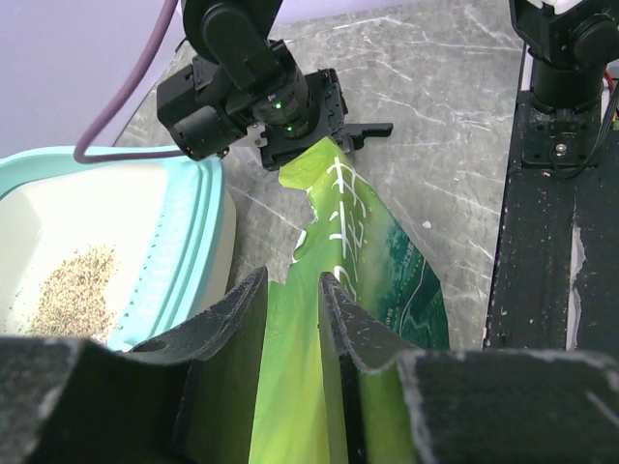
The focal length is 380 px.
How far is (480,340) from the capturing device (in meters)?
0.346

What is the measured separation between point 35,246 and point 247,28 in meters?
0.599

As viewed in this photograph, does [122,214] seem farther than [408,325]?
Yes

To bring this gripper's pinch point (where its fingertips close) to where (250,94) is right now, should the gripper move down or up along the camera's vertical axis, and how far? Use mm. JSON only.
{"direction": "up", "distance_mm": 132}

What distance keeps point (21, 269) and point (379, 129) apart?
62.3 cm

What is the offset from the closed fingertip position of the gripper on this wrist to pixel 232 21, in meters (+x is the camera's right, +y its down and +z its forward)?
(-0.044, -0.158, 0.098)

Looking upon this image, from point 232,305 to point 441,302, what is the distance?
238 mm

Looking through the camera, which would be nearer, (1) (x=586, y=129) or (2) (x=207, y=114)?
(2) (x=207, y=114)

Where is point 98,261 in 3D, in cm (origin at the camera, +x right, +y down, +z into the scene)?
(-32.5, 4.2, 58.1)

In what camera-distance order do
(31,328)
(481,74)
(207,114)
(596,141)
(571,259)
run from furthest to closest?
(31,328)
(481,74)
(596,141)
(571,259)
(207,114)

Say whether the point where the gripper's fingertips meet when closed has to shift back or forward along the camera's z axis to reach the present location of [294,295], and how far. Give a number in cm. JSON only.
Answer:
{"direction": "forward", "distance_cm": 7.2}

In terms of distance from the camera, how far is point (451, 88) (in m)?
0.507

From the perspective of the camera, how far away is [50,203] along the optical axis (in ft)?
2.038

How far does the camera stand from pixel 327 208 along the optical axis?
249 millimetres

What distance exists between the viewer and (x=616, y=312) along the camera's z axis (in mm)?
314

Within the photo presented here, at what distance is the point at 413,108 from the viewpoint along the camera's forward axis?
0.513 m

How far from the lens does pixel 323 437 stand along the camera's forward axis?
165mm

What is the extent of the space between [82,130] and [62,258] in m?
0.258

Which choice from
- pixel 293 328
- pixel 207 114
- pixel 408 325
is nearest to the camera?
pixel 293 328

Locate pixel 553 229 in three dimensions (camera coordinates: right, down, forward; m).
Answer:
(0.240, -0.005, 0.367)

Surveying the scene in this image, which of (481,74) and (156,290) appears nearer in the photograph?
(156,290)

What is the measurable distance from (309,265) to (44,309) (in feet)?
1.781

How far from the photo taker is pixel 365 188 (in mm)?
275

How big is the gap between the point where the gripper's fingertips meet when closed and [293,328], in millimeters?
67

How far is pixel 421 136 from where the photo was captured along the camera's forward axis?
0.485 meters

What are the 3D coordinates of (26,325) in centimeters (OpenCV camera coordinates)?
(-43.3, 14.0, 57.5)

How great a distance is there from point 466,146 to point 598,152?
0.129 meters
